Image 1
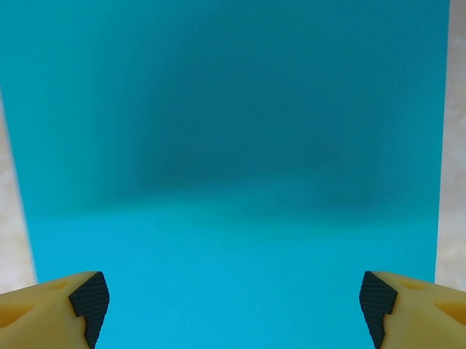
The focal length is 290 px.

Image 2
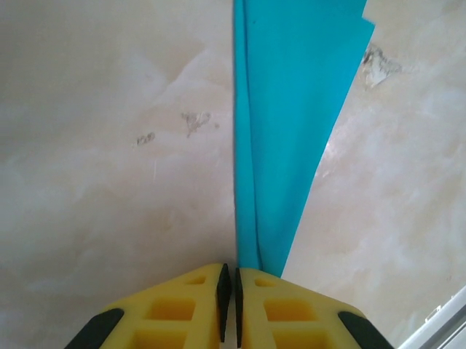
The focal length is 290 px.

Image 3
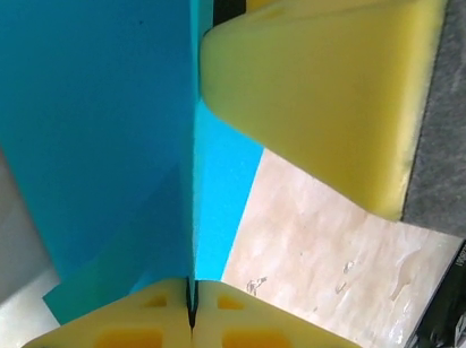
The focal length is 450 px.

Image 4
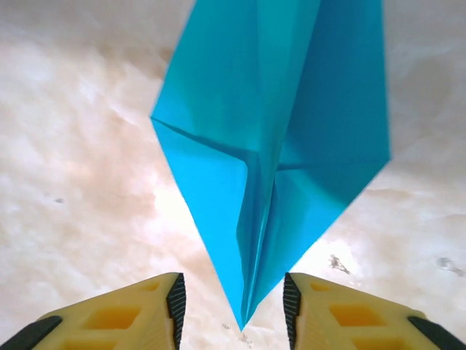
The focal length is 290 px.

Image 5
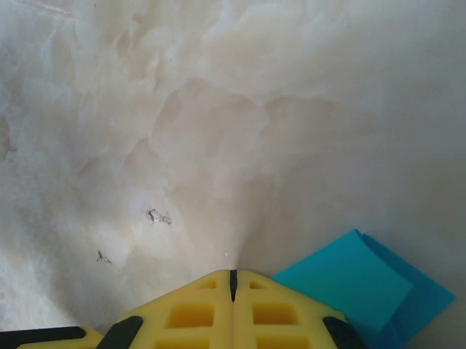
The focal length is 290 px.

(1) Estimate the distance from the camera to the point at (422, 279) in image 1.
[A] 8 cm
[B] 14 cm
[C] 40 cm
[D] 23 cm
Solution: [B] 14 cm
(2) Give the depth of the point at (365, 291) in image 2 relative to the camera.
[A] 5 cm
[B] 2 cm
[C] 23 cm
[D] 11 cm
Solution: [D] 11 cm
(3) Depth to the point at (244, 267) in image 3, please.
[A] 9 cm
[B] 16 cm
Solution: [B] 16 cm
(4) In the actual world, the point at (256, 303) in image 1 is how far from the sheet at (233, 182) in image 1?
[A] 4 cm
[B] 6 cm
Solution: [B] 6 cm
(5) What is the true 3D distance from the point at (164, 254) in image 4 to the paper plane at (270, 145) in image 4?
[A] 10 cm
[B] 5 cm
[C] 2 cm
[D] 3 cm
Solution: [A] 10 cm
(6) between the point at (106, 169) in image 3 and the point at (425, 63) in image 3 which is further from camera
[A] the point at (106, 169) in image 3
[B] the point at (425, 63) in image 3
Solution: [A] the point at (106, 169) in image 3
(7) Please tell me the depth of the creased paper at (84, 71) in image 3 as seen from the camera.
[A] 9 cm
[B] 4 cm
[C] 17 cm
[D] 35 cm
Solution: [A] 9 cm
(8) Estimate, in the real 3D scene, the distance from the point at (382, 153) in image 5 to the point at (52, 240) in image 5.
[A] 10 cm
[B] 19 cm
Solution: [B] 19 cm
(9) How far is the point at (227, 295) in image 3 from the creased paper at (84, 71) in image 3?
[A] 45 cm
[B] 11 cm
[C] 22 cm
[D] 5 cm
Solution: [D] 5 cm
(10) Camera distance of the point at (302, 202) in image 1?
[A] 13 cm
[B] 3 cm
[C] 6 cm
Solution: [A] 13 cm
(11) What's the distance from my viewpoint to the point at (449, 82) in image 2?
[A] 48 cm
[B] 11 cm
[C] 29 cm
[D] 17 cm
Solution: [B] 11 cm
